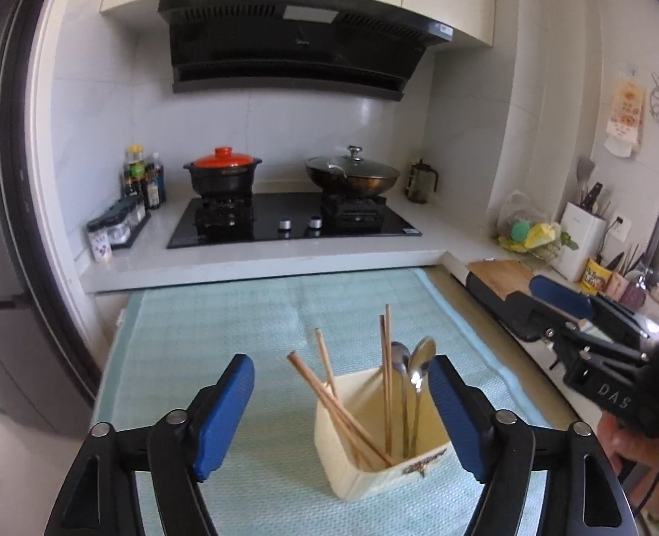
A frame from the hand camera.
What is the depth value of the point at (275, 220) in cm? Approximately 86 centimeters.
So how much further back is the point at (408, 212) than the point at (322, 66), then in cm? The point at (408, 212) is farther by 23 centimeters.
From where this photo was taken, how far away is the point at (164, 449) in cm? The point at (164, 449) sits about 6 centimeters away.
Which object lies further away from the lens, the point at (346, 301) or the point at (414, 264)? The point at (414, 264) is farther.
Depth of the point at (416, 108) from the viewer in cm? The camera is 112 centimeters from the point at (416, 108).
